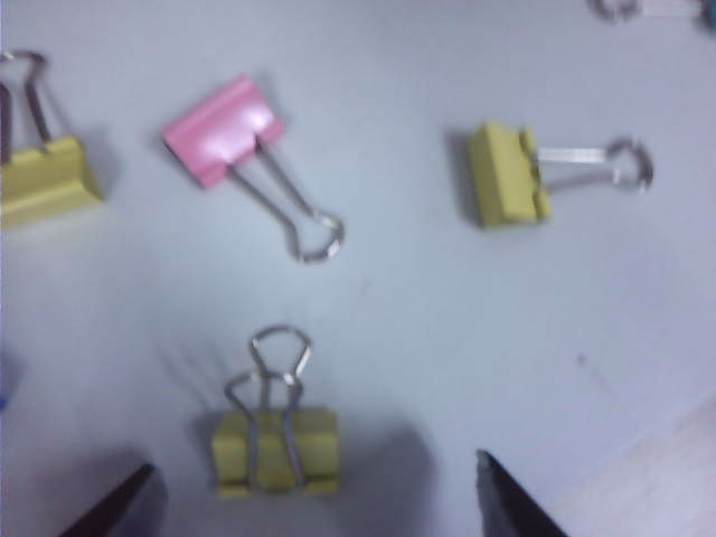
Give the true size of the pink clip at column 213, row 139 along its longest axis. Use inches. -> 1.0
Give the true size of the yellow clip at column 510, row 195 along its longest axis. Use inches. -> 1.0
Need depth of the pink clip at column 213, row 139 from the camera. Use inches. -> 4.7
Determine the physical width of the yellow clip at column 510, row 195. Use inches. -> 0.6
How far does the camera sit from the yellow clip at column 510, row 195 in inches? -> 4.8
